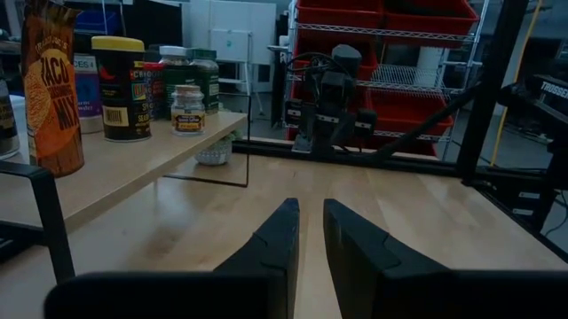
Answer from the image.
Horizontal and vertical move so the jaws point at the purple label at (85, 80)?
left: 235 millimetres, up: 33 millimetres
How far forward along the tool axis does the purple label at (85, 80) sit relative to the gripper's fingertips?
232 millimetres
